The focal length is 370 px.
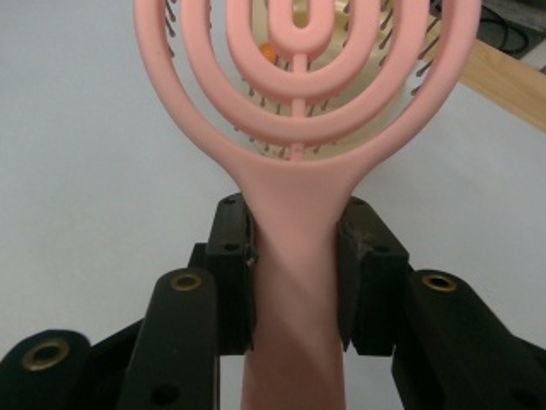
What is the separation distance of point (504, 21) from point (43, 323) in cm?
173.2

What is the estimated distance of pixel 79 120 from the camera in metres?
0.273

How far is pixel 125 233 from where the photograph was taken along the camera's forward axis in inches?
9.00

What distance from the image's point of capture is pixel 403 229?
0.791 feet

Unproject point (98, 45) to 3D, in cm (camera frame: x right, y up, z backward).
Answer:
(-15.5, 14.1, -31.9)

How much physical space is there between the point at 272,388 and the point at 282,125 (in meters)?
0.053

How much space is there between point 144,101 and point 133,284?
14.9 centimetres

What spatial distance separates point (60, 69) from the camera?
301 millimetres

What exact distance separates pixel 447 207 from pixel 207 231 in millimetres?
159

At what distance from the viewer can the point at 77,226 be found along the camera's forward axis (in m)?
0.229

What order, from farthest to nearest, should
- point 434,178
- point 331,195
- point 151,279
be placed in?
point 434,178, point 151,279, point 331,195

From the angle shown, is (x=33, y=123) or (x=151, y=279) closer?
(x=151, y=279)

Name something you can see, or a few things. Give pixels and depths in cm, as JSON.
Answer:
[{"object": "pink hairbrush", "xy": [302, 110], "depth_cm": 7.2}]

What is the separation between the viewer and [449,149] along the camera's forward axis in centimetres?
27.7

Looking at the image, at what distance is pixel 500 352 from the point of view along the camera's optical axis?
5.4 cm

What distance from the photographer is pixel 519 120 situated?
0.297 m

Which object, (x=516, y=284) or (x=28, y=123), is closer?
(x=516, y=284)

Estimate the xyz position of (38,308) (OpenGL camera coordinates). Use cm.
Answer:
(-13.3, -5.9, -20.2)
